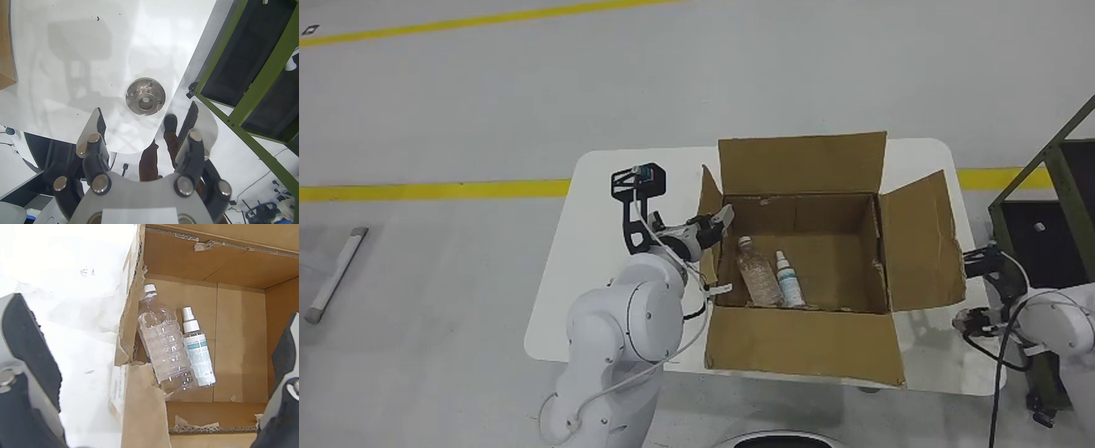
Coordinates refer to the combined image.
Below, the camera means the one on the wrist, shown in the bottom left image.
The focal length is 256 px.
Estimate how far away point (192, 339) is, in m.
0.43
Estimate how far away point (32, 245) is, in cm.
42.1
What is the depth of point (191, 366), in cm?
42.5
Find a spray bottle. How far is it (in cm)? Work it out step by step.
Position in the image: (194, 352)
Opposite edges: (185, 306), (207, 386)
Apparent size = √((207 - 185)² + (386 - 306)²) = 83 px
Actual size ≈ 13.9 cm
Distance from the camera = focal length · actual size / apparent size = 256 · 13.9 / 83 = 42.9 cm
